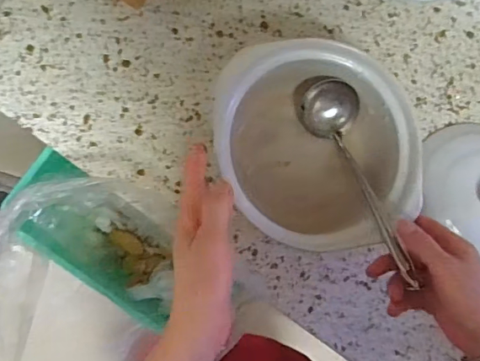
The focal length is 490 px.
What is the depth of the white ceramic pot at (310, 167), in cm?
52.6
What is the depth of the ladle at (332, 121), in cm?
51.0
